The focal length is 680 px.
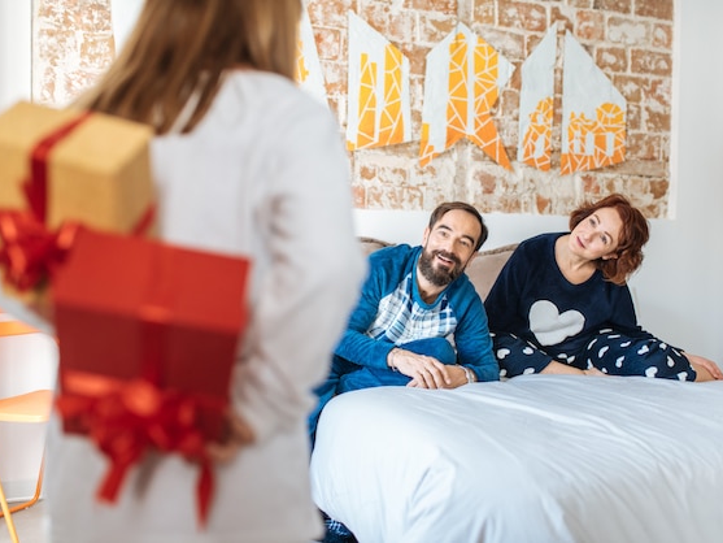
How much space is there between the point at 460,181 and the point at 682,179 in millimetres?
1195

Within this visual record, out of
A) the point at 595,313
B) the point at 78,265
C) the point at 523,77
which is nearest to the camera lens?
the point at 78,265

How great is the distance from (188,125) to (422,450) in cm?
96

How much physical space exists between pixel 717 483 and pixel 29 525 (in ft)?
6.81

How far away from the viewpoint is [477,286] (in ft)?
8.50

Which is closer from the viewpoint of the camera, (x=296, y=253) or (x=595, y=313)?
(x=296, y=253)

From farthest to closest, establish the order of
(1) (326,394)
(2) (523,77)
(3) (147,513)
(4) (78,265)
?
(2) (523,77) > (1) (326,394) > (3) (147,513) > (4) (78,265)

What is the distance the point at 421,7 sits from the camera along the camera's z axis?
9.37 ft

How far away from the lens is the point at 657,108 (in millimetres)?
3292

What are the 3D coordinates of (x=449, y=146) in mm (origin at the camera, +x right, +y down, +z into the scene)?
(379, -538, 2922)

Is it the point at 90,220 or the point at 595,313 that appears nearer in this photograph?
the point at 90,220

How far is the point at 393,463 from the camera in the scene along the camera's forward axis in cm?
150

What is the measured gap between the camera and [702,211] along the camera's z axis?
3.38 metres

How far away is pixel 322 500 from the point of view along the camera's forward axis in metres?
1.79

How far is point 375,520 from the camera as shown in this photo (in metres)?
1.54

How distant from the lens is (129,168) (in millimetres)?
610

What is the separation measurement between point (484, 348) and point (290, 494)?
1589 mm

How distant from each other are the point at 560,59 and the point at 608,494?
2.26m

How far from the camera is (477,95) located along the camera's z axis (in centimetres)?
294

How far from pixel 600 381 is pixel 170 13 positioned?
1.83 meters

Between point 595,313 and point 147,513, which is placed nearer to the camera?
point 147,513

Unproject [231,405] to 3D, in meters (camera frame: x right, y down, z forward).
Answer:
(-0.13, 0.14, 0.69)

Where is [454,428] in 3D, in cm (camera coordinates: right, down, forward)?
(21, 35, 151)
